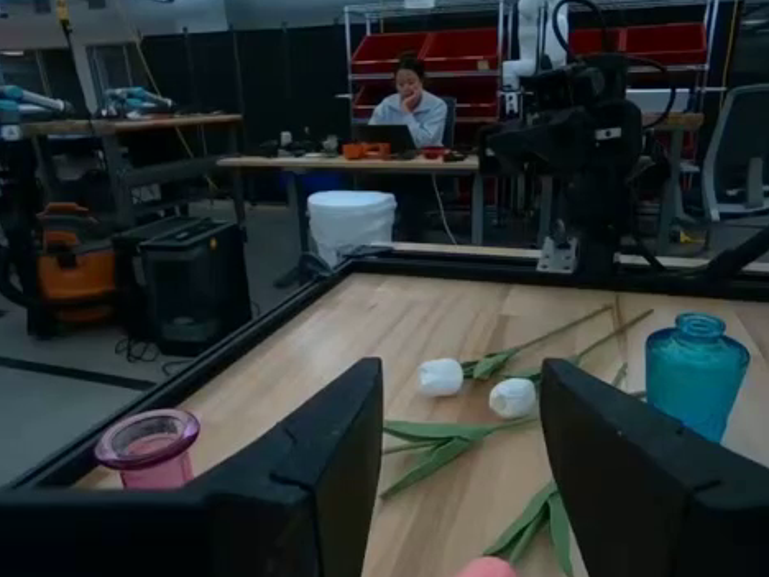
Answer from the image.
the blue vase at pixel 697,357 left/right of gripper ... Right
fingertips to the blue vase at pixel 697,357 along approach axis ... 25.2cm
